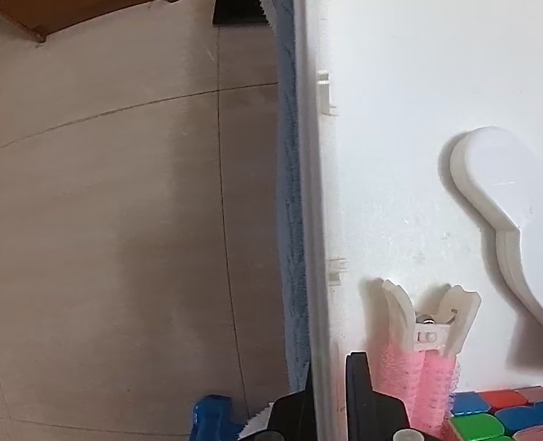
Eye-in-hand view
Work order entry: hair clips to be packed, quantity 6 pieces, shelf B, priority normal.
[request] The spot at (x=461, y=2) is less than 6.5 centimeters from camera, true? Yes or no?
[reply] no
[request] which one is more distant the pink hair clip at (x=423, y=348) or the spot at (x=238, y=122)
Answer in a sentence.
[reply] Seen from the camera, of the pink hair clip at (x=423, y=348) and the spot at (x=238, y=122) the further one is the spot at (x=238, y=122).
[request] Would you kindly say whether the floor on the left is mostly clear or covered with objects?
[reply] Mostly clear
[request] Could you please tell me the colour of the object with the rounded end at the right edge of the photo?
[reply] White
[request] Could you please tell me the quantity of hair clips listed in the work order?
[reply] 6 pieces
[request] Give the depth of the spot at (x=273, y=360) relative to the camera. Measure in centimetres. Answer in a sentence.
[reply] The distance from the camera to the spot at (x=273, y=360) is 92.6 centimeters.
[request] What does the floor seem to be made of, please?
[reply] Smooth tiles
